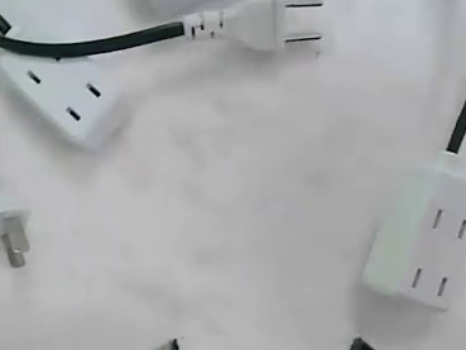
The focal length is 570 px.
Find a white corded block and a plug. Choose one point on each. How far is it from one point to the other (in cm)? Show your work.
White corded block: pixel (71, 92), depth: about 21.9 cm
Plug: pixel (422, 244), depth: about 22.3 cm
Difference across the image: about 14.8 cm
Depth difference = 22.3 - 21.9 = 0.4 cm
Total distance = sqrt(difference across the image^2 + depth difference^2) = sqrt(14.8^2 + 0.4^2) = 14.8 cm
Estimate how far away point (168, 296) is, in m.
0.235
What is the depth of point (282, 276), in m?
0.229
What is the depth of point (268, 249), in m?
0.230
